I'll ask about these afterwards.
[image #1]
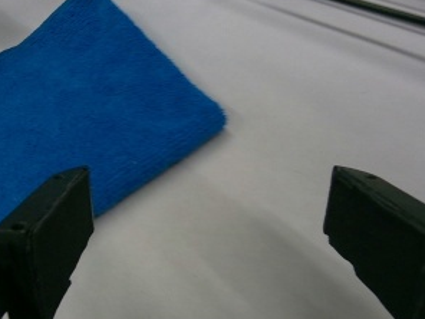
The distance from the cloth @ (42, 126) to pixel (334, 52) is 18 cm.
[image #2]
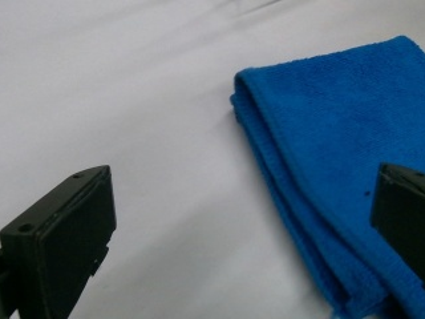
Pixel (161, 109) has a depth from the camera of 18 cm.
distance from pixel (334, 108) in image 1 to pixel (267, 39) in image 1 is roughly 7 cm
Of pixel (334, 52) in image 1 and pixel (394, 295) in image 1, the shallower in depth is pixel (394, 295) in image 1.
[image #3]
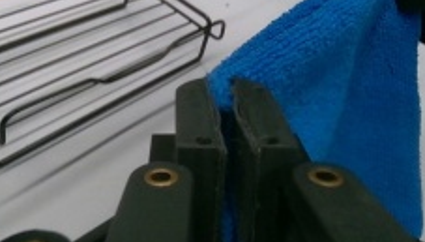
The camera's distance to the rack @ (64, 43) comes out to 35 cm.
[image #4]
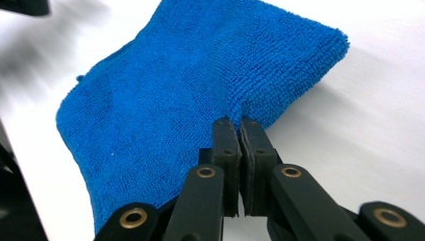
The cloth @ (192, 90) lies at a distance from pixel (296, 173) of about 10 cm.
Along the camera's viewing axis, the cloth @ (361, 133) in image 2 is 17 cm out.
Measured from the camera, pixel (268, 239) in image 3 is 7 cm away.
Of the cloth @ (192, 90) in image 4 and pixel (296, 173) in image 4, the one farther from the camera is the cloth @ (192, 90) in image 4.
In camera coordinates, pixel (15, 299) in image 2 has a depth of 6 cm.
